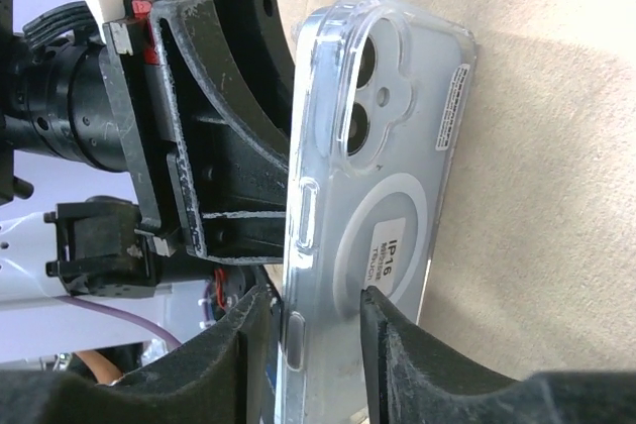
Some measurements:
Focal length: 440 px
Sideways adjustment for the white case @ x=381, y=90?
Looks like 19 millimeters right.
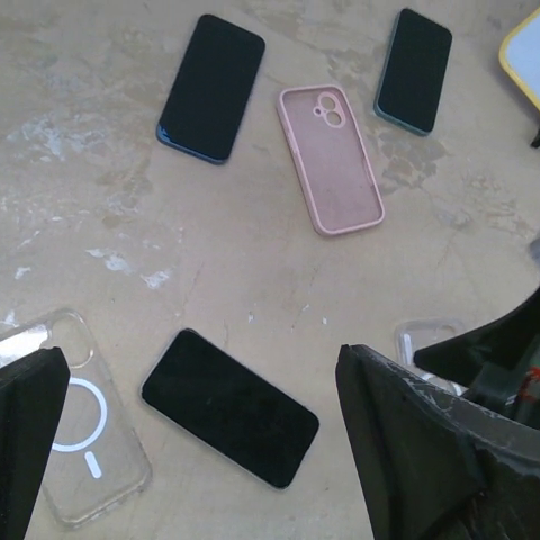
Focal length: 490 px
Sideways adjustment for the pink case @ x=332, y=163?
Looks like 110 millimeters right.
